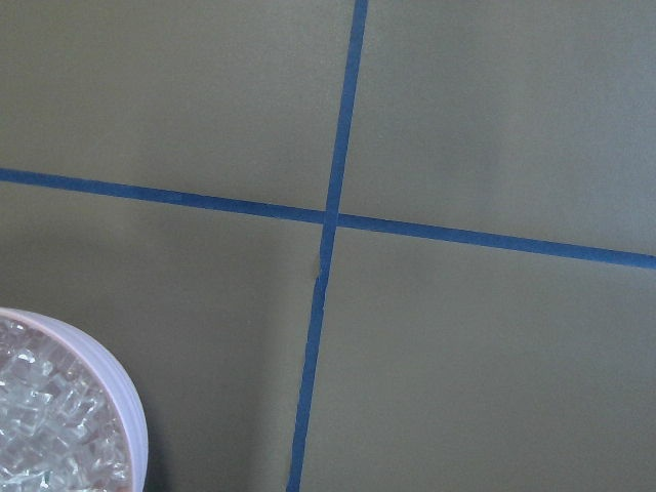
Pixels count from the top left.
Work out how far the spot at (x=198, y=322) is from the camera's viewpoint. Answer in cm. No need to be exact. 37 centimetres
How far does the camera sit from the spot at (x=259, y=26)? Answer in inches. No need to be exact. 14 inches
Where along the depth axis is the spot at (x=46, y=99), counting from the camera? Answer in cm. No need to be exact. 37 centimetres
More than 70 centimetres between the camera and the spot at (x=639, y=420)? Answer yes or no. no
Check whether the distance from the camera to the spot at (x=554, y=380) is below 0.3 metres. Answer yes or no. no
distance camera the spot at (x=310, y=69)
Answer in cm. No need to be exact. 37 centimetres
